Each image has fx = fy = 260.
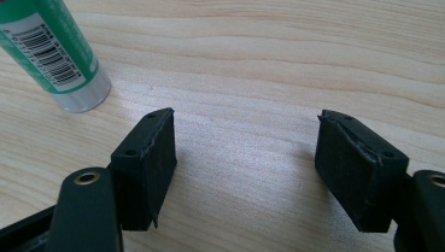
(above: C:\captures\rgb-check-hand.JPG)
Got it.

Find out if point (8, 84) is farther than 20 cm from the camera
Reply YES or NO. NO
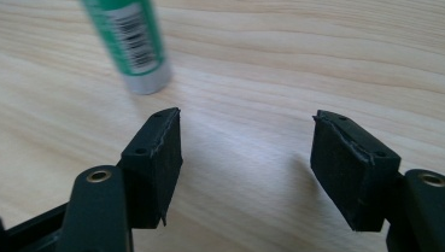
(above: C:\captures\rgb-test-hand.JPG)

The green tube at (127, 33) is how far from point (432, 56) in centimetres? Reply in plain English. 15.7 cm or so.
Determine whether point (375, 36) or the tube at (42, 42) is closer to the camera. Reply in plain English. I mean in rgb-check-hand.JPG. The closer one is the tube at (42, 42).
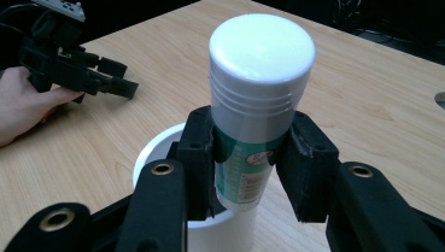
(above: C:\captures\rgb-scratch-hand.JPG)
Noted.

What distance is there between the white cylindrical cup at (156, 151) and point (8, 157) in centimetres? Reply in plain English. 24.5 cm or so.
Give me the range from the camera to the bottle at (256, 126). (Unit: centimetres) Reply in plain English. It's 7.4 cm away.
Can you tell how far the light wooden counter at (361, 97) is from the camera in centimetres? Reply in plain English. Close to 36.0 cm.
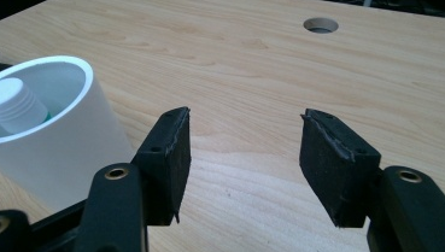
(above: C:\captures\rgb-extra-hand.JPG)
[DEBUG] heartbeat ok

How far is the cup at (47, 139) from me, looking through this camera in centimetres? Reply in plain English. It's about 15.1 cm away.
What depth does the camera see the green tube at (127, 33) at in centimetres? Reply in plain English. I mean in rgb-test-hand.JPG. I'd say 9.9 cm.
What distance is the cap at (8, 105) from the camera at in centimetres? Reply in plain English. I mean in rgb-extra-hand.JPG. About 15.1 cm from the camera.
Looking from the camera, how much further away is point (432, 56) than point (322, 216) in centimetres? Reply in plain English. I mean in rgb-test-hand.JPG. About 3.7 cm further away.
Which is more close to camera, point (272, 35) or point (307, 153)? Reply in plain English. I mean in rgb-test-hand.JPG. Point (307, 153) is closer to the camera.
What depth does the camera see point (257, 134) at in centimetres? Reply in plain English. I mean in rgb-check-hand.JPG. Its depth is about 11.4 cm.
